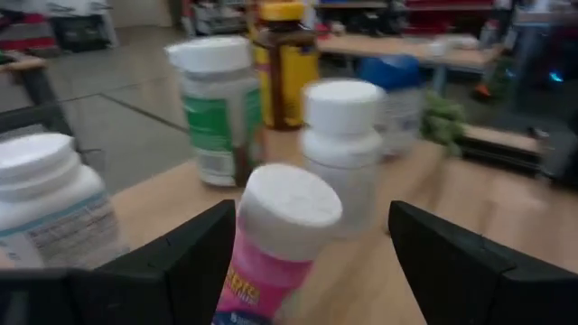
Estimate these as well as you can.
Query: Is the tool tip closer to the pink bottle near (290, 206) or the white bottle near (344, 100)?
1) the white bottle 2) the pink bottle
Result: 2)
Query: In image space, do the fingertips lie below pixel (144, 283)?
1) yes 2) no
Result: 2)
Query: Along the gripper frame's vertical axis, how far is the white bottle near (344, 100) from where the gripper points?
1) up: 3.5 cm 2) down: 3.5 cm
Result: 1)
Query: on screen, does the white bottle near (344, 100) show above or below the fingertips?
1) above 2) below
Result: 1)
